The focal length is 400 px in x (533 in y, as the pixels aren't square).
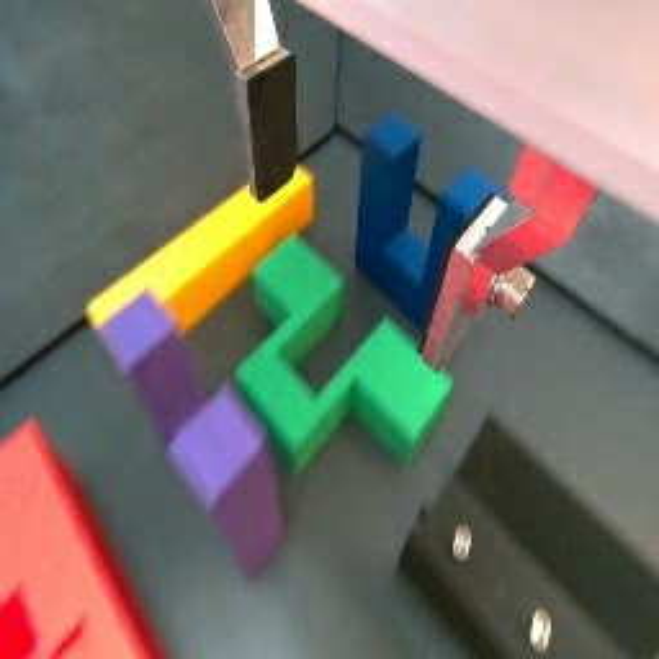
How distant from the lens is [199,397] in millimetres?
244

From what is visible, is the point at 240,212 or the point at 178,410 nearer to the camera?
the point at 178,410

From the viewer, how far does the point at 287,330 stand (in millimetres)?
291

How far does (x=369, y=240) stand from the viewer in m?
0.330

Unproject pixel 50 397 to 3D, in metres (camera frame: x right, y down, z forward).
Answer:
(-0.204, 0.037, 0.300)

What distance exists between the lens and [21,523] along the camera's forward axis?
201mm

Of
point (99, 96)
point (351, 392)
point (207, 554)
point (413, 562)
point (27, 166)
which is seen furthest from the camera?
point (99, 96)

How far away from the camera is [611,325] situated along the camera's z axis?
0.324 meters

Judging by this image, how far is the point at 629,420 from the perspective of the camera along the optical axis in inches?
11.33

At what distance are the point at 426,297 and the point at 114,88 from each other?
28.6cm

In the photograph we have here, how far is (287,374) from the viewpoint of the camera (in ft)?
0.896

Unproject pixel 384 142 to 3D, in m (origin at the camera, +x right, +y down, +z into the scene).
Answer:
(0.044, -0.098, 0.278)

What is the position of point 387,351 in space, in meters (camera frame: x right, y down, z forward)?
(0.046, 0.010, 0.281)

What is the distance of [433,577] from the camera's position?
20.7cm

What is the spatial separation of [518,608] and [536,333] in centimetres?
16.6

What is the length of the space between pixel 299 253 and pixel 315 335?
0.172 ft

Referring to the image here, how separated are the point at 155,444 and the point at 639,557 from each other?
0.962 feet

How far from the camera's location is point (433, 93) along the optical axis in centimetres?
39.4

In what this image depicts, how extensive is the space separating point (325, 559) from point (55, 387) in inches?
8.86

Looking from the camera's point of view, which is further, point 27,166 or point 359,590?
point 27,166

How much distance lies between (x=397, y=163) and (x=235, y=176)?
0.180 metres

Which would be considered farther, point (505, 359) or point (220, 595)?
point (505, 359)

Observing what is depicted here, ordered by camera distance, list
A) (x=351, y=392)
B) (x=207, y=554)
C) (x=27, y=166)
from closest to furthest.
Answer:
(x=207, y=554)
(x=351, y=392)
(x=27, y=166)
